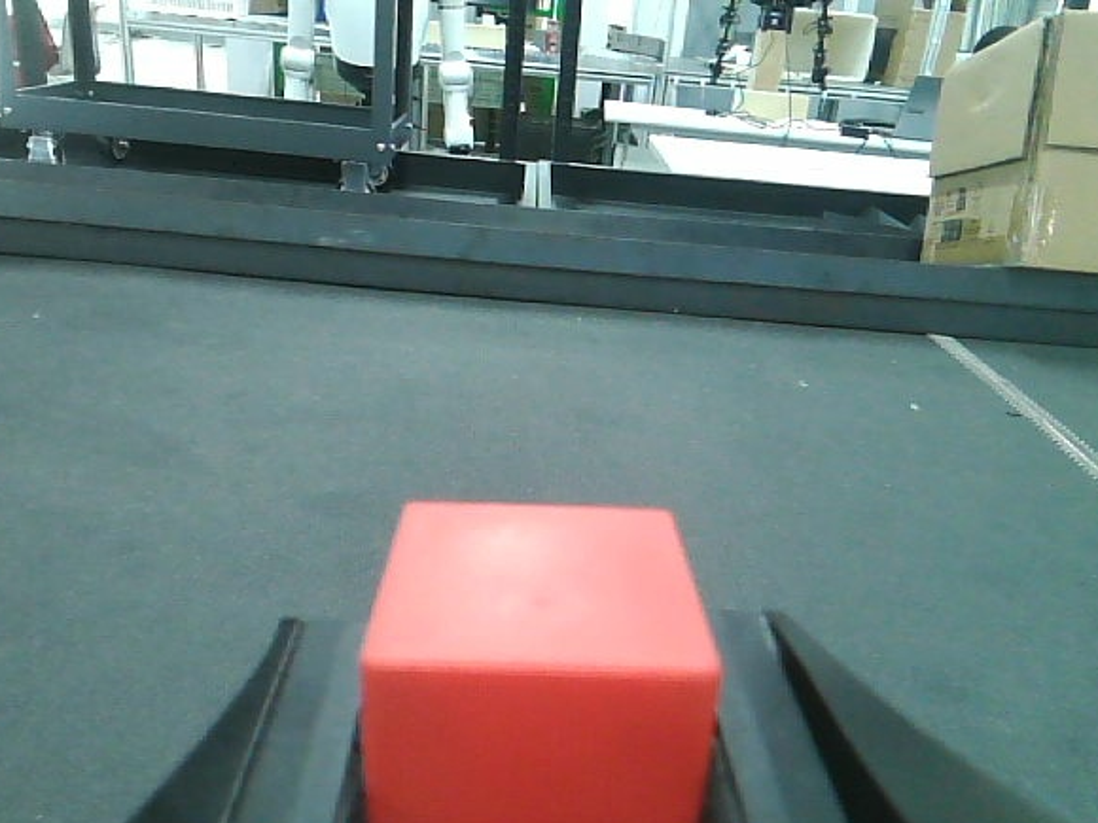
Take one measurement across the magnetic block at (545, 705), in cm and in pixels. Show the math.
True size ≈ 3.2 cm
Edges: (362, 705), (716, 705)
Size in the image = 716 - 362 = 354 px
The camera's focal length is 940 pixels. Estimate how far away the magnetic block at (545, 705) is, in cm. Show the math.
Depth = focal length * true size / size in the image = 940 * 3.2 / 354 = 8.5 cm
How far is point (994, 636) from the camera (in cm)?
53.2
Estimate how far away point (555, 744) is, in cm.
8.6
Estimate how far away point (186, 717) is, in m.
0.427
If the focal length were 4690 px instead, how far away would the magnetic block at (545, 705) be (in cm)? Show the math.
Depth = focal length * true size / size in the image = 4690 * 3.2 / 354 = 42.4 cm
